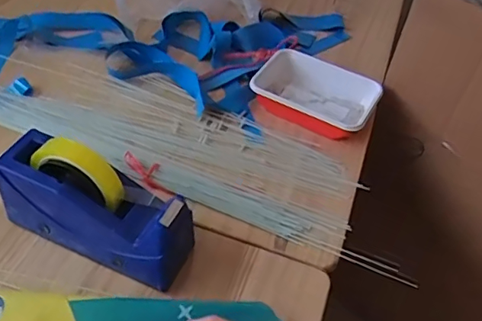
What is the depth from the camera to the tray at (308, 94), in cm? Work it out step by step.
Edges: (256, 72), (369, 116)
Physical size across the view: about 17.4 cm
Size in the image = sqrt((369 - 256)^2 + (116 - 72)^2) = 121 px
Focal length: about 510 px
Depth = focal length * physical size / size in the image = 510 * 17.4 / 121 = 73.3 cm
